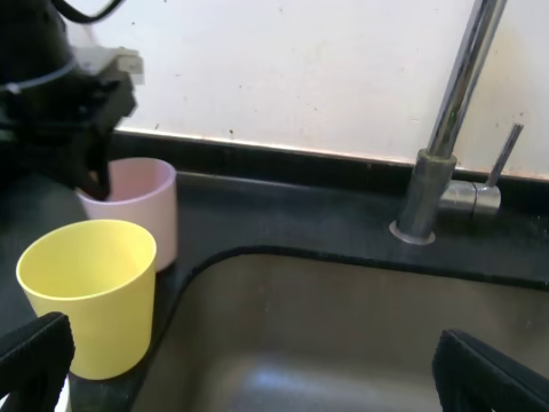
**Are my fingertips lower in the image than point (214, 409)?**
no

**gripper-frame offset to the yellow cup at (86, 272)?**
left: 4.6 inches, down: 3.3 inches, forward: 5.3 inches

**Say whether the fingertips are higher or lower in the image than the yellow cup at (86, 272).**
lower

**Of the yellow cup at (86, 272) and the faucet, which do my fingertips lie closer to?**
yellow cup

